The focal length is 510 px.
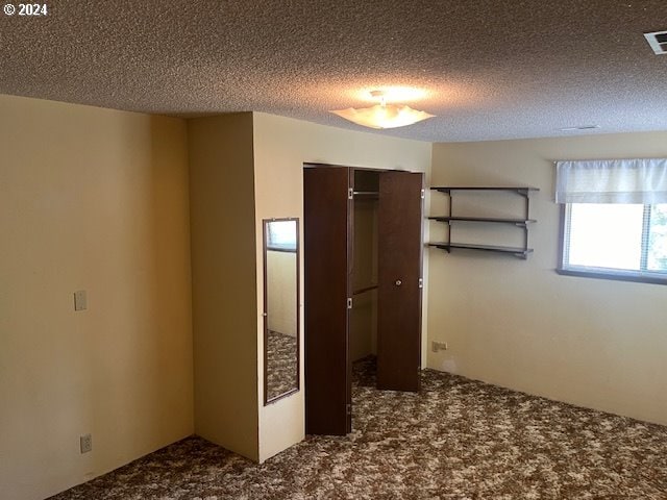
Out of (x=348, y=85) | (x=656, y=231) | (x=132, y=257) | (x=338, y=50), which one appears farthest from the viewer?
(x=656, y=231)

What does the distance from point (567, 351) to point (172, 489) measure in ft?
11.2

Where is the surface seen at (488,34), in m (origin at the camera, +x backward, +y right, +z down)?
(-1.61, 0.49, -0.68)

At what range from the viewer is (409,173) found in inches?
181

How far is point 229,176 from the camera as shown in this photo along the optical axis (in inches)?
135

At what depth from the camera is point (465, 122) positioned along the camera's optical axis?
3.60 meters

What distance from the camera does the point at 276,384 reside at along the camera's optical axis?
3.59 metres

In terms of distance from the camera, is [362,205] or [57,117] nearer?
[57,117]

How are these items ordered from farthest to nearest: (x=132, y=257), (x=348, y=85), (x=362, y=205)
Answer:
(x=362, y=205) > (x=132, y=257) > (x=348, y=85)

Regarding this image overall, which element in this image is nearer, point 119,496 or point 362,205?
point 119,496

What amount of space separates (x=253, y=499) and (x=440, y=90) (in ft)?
8.27

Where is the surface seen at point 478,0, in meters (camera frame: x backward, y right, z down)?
(-1.33, 0.38, -0.65)

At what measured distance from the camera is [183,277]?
3.72 meters

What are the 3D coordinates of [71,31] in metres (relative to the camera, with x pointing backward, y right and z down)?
(-1.61, -0.82, -0.69)

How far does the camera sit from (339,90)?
2.49m

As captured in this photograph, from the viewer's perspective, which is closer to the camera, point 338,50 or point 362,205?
point 338,50

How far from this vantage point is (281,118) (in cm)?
345

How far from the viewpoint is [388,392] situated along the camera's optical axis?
4.72 metres

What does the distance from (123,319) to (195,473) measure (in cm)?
111

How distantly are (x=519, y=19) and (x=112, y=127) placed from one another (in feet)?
8.56

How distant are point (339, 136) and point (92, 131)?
1.76 m

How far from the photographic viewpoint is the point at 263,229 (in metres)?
3.38

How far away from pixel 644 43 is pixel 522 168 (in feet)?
9.94
